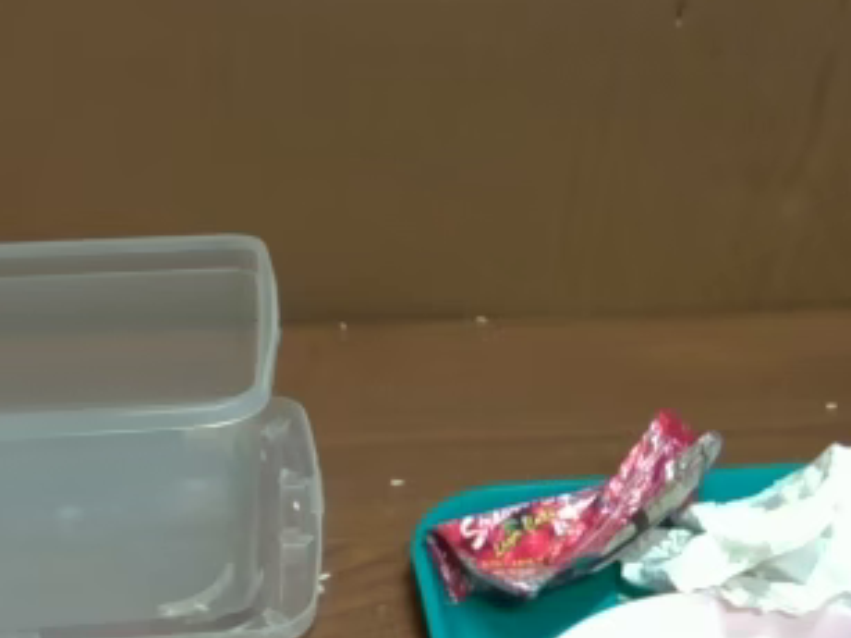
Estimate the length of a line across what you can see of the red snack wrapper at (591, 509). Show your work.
Real size ≈ 13.5 cm
Opposite edges: (444, 585), (720, 444)
Apparent size = √((720 - 444)² + (585 - 444)²) = 310 px
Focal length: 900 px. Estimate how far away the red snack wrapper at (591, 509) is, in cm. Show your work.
Depth = focal length · real size / apparent size = 900 · 13.5 / 310 = 39.2 cm
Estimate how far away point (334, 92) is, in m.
0.54
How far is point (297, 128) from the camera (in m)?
0.55
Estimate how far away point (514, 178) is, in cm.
57.5
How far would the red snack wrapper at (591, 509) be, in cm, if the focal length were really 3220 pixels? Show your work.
Depth = focal length · real size / apparent size = 3220 · 13.5 / 310 = 140.2 cm
